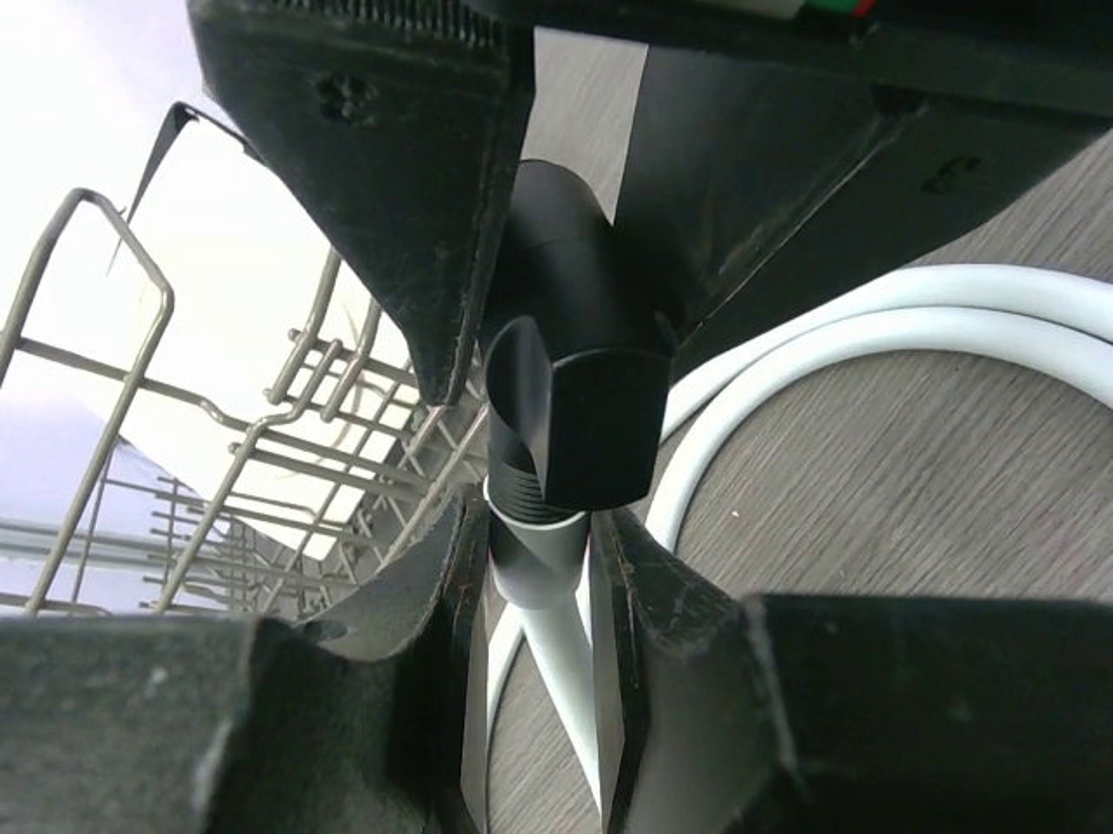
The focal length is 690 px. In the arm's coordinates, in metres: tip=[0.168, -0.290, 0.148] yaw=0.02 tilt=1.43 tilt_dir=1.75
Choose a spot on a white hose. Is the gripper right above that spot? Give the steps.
White hose: pixel (1040, 320)
Spot straight below the gripper: (837, 594)
Error right in the picture: about 0.083 m
Error up in the picture: about 0.061 m
Picture right, in the arm's axes = (cos(yaw), sin(yaw)) = (cos(0.02), sin(0.02)) = (1.000, 0.020)
Picture up, in the arm's axes = (-sin(yaw), cos(yaw)) = (-0.020, 1.000)
Move = error right * picture right + error up * picture up = 0.083 * (1.000, 0.020) + 0.061 * (-0.020, 1.000) = (0.082, 0.063) m
New position = tip + move = (0.168, -0.290) + (0.082, 0.063) = (0.250, -0.227) m
Distance to move = sqrt(0.082^2 + 0.063^2) = 0.103 m
Lined up (within 0.02 m)? 0.103 >= 0.02, so no
